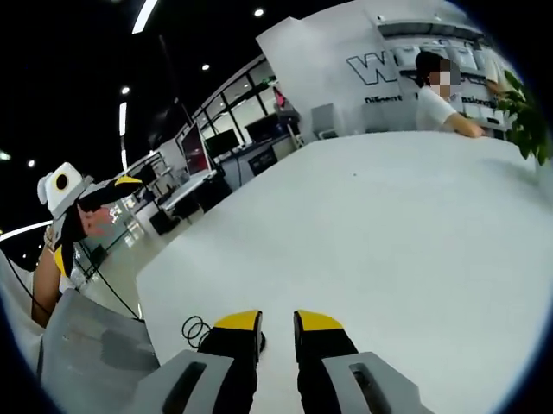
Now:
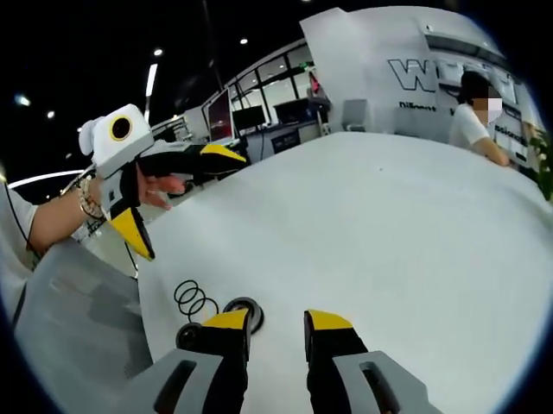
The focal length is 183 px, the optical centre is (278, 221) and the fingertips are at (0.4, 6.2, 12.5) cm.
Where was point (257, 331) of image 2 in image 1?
[261, 353]
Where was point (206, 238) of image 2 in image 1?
[202, 273]
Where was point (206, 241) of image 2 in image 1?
[202, 275]
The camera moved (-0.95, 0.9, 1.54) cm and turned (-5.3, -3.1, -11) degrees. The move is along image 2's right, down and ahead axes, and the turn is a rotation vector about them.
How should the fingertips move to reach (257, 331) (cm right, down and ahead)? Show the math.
In image 1: (261, 353)
Lens distortion: too large to triangulate
Depth ~ 15.8 cm
Right of the camera ~ -2.0 cm
Down from the camera ~ 11.0 cm
From the fingertips = (right, down, depth) - fingertips = (-2.0, 11.0, 15.8) - (0.4, 6.2, 12.5) = (-2.4, 4.8, 3.3) cm
Is that point where the fingertips would close? no
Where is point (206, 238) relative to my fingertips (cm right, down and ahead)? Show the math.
In image 1: (202, 273)
Lens distortion: small
With the camera's turn undone = (202, 273) rotated by (5.3, 3.1, 11) degrees = (208, 241)
Shift in y = 241 - 238 = 3 px, too small to triangulate
Depth ~ 32.6 cm
Right of the camera ~ -13.5 cm
Down from the camera ~ 3.2 cm
From the fingertips = (right, down, depth) - fingertips = (-13.5, 3.2, 32.6) - (0.4, 6.2, 12.5) = (-13.9, -3.0, 20.1) cm
Is that point where the fingertips would close? no
